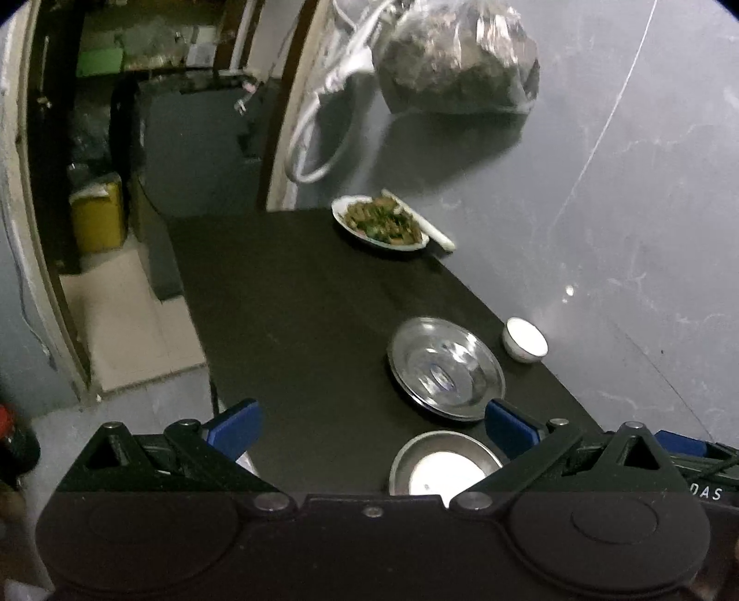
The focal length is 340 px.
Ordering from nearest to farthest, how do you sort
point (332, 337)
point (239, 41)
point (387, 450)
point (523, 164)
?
1. point (387, 450)
2. point (332, 337)
3. point (523, 164)
4. point (239, 41)

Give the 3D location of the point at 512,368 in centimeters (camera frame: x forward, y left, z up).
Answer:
(50.2, -21.4, -8.1)

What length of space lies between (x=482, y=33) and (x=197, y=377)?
4.076ft

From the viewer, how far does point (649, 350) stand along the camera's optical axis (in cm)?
39.1

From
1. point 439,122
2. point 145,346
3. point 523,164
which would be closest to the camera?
point 523,164

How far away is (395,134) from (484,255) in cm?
34.5

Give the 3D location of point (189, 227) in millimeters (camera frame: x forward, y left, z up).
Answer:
(498, 304, 146)

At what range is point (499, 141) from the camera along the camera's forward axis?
0.515 meters

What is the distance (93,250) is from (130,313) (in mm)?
509

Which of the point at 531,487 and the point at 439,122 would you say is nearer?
the point at 531,487

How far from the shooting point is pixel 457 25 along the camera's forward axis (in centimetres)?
37.1

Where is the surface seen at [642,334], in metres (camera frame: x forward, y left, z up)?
(0.398, -0.397, -0.028)

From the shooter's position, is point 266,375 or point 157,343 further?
point 157,343

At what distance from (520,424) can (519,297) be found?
497mm

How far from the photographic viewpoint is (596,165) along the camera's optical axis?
40.0cm

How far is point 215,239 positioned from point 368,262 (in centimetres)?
25.8

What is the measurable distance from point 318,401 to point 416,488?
13.7 cm

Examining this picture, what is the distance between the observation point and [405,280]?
0.579 m

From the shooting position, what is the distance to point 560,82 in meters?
0.394

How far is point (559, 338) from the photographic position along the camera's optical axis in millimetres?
515

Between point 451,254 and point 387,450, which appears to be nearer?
point 387,450

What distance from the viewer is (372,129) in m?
0.741

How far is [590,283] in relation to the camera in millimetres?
453
